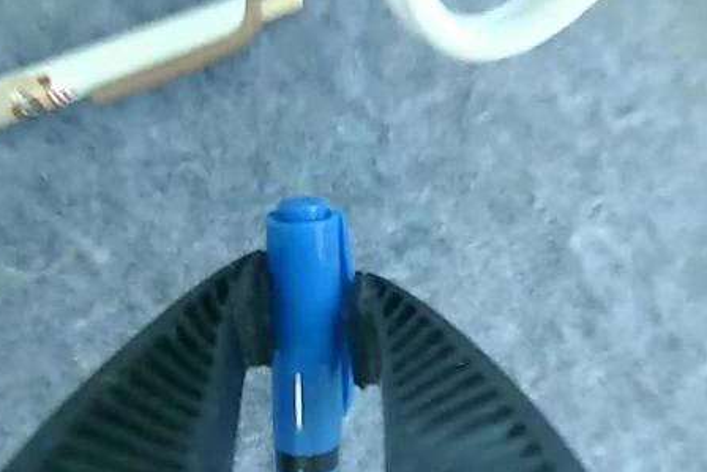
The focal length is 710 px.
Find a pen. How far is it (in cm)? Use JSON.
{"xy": [117, 67], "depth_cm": 17.7}
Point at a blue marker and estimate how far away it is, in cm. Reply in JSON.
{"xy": [310, 264], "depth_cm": 12.5}
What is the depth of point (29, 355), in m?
0.17
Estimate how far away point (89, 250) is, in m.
0.18
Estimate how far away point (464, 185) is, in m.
0.19
